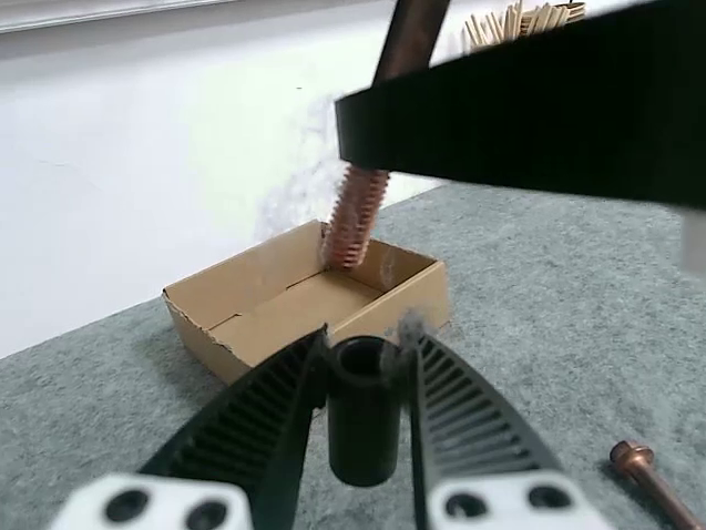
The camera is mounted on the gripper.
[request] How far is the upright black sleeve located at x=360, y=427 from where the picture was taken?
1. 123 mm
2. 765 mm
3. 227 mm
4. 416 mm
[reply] 1. 123 mm
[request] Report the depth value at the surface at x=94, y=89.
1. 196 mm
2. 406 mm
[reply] 2. 406 mm
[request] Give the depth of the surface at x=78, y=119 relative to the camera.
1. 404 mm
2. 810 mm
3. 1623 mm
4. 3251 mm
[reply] 1. 404 mm
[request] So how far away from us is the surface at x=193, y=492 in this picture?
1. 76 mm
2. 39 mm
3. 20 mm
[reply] 1. 76 mm
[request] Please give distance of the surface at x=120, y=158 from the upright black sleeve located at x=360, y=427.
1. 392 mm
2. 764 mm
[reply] 1. 392 mm
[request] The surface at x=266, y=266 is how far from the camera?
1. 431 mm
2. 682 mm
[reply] 1. 431 mm
